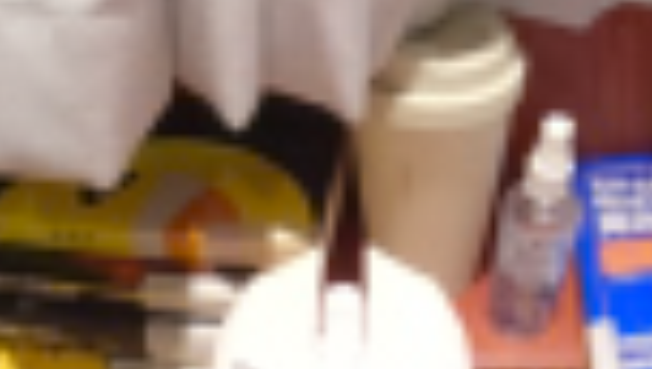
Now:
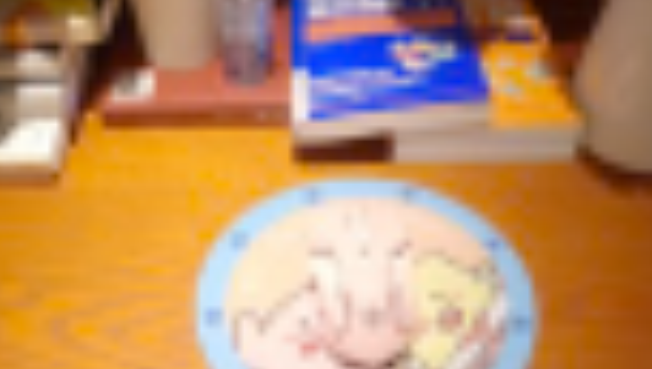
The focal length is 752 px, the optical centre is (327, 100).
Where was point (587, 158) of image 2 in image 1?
out of view
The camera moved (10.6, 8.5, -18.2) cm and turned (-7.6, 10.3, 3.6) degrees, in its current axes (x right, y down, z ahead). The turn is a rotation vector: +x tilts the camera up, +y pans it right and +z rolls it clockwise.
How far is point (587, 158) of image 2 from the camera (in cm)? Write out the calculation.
Match in image 1: out of view, so can't triangulate
Depth by eye ≈ 58.1 cm
